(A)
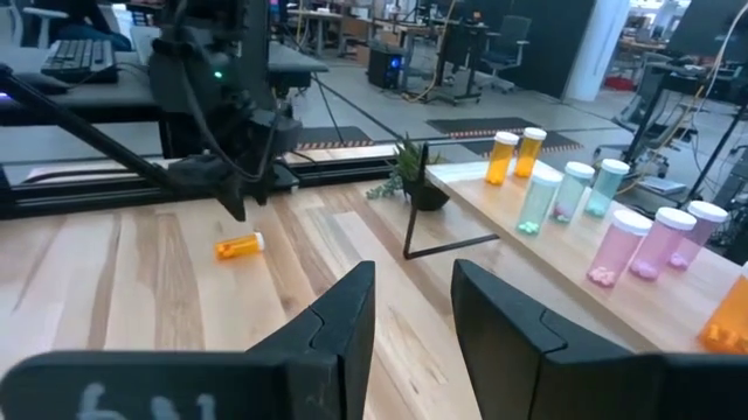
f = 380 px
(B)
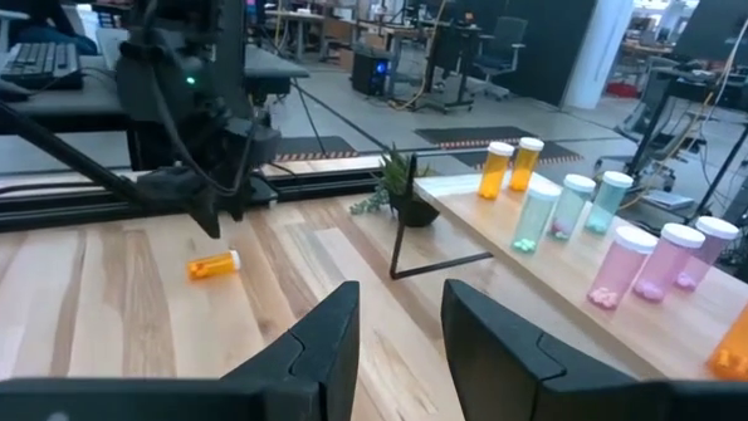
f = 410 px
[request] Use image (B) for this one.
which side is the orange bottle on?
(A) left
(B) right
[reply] B
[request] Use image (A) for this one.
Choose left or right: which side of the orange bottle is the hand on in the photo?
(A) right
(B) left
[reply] B
